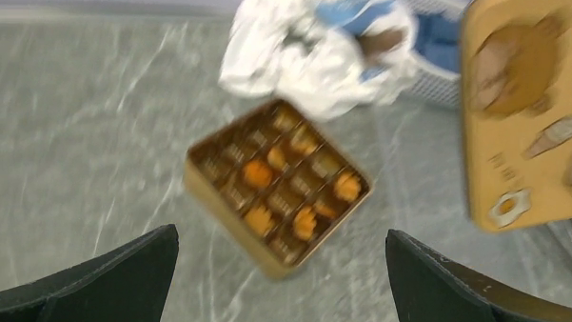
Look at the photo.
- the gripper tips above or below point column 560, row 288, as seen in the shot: above
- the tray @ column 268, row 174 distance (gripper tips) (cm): 32.3
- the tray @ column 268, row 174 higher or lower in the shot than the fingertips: higher
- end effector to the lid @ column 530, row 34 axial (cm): 12.1
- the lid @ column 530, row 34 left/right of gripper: right
